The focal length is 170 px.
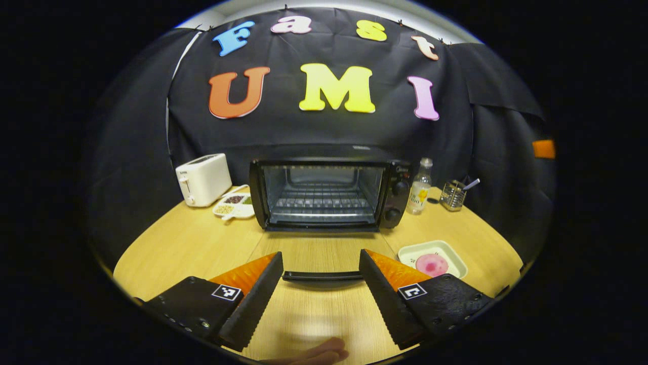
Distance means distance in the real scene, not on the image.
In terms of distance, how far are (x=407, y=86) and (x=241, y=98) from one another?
2.615 feet

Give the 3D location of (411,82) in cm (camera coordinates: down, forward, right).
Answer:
(-59.6, 56.1, 45.4)

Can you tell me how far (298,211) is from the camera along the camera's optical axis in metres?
0.411

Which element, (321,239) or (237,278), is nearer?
(237,278)

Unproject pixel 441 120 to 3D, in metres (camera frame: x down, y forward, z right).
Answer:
(-0.414, 0.643, 0.667)

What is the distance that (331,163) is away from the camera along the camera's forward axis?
30.5 centimetres

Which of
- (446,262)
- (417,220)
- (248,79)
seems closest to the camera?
(446,262)

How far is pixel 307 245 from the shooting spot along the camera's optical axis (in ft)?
1.134

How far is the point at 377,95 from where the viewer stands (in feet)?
1.984

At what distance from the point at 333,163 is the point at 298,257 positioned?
0.754 ft

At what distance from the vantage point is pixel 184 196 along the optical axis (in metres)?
0.418

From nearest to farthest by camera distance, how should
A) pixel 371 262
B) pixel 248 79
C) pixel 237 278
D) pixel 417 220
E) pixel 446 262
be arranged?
pixel 237 278
pixel 371 262
pixel 446 262
pixel 417 220
pixel 248 79

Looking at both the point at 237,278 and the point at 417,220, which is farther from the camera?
the point at 417,220

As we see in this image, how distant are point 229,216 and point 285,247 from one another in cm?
20.7

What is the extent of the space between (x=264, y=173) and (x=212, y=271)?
10.53 inches

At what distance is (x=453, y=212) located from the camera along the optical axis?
0.438 metres

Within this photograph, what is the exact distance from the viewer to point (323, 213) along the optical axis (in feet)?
1.324

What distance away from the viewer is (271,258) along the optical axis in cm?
12.8

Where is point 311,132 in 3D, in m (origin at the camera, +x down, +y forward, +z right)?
(-0.264, 0.661, -0.046)

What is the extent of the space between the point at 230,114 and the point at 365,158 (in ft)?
2.128

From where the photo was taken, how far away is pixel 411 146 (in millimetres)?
695

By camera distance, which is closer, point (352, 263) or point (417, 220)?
point (352, 263)

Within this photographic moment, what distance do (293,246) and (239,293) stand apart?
0.291 metres
